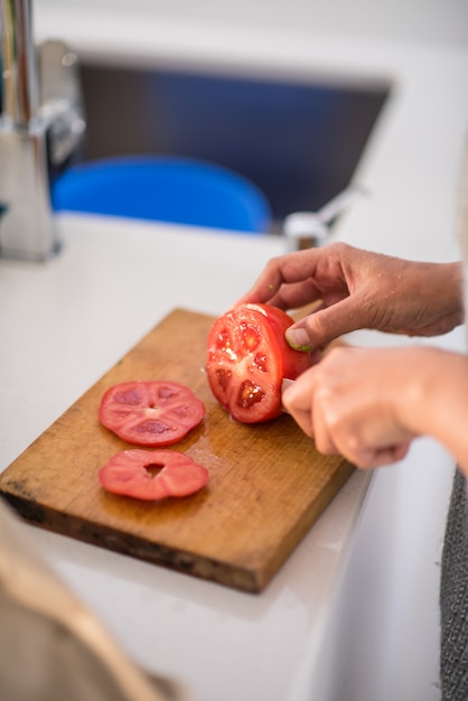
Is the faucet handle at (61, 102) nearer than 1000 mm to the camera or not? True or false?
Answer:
false
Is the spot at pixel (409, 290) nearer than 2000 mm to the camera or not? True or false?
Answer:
true
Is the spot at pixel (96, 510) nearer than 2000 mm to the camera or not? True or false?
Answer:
true
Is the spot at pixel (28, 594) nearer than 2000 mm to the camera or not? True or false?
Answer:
true
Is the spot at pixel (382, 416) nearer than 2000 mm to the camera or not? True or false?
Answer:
true
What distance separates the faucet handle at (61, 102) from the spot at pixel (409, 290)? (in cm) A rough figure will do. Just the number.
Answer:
46
